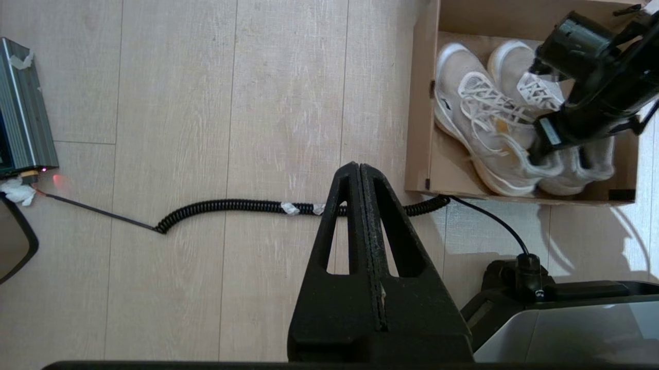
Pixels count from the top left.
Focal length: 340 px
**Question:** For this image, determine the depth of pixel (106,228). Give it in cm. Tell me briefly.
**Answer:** Maybe 61.9 centimetres.

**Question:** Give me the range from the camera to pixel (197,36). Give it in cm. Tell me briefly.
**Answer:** I'd estimate 62.9 centimetres.

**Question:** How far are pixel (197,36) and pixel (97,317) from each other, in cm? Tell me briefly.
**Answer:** 55.8 centimetres

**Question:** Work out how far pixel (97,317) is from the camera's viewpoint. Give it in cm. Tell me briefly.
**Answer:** Its depth is about 61.8 centimetres.

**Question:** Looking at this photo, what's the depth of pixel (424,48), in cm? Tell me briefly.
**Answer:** Estimated at 58.4 centimetres.

